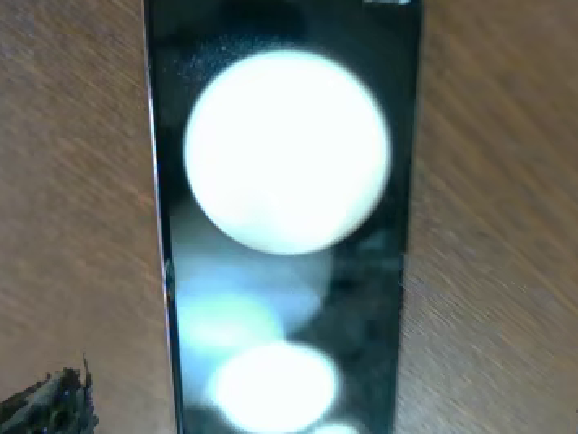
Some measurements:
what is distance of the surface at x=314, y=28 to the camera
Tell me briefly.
Around 14.0 cm.
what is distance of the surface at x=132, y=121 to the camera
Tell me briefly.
Around 15.2 cm.
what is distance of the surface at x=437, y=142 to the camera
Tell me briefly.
Around 16.0 cm.
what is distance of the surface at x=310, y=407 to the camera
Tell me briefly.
Around 17.1 cm.
